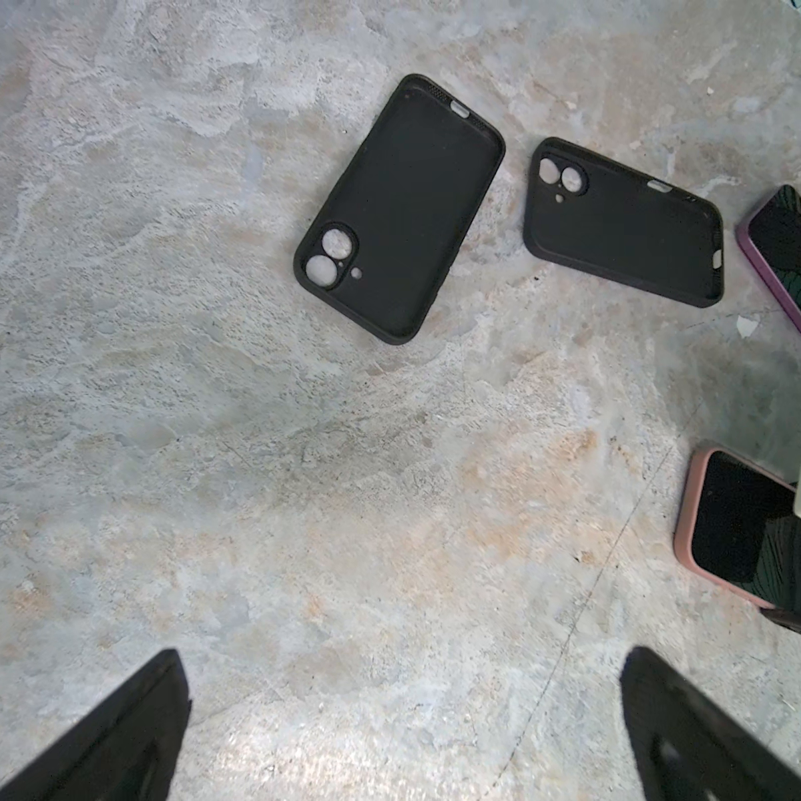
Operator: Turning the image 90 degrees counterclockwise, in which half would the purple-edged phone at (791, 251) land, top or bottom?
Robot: Top
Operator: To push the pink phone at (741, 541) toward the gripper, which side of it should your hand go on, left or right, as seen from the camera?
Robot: Right
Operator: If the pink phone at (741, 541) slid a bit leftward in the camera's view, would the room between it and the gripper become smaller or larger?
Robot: Smaller
